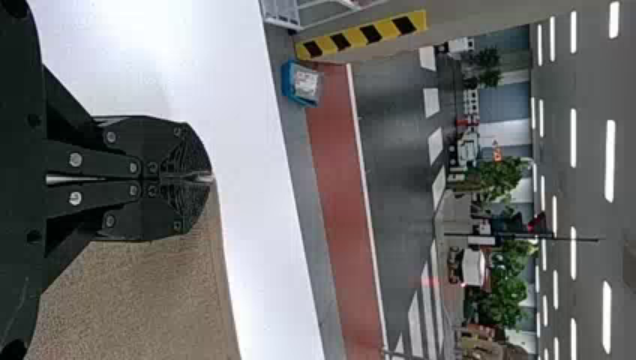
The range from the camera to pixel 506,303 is 933 centimeters.
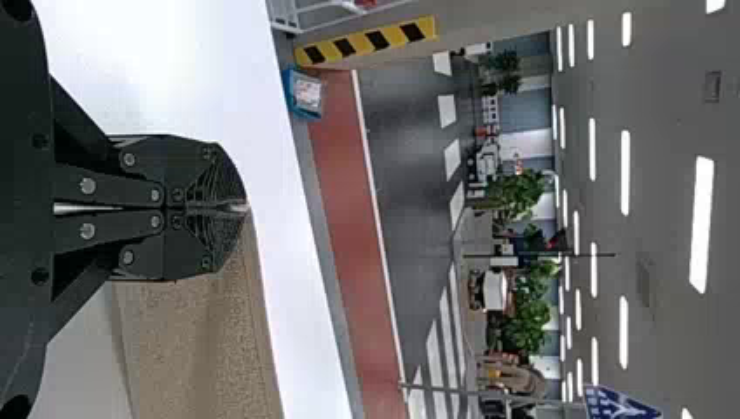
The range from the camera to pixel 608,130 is 641 centimeters.
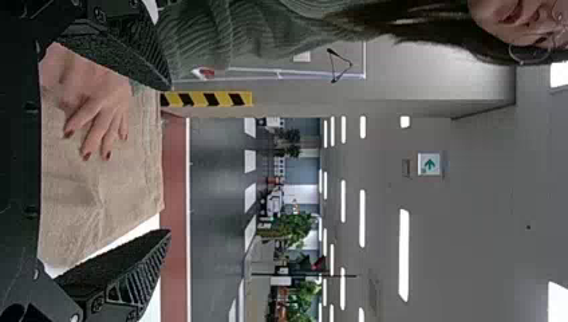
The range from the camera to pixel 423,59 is 206 centimeters.
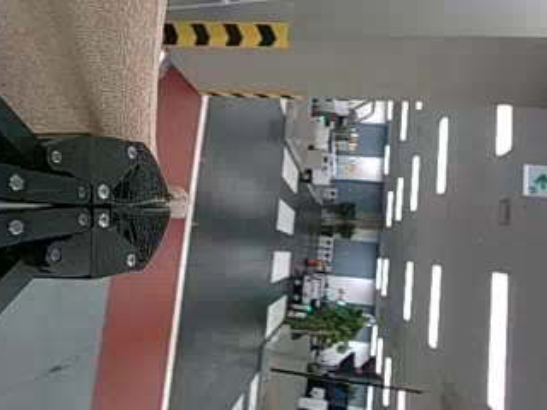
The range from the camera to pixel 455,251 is 493 centimeters.
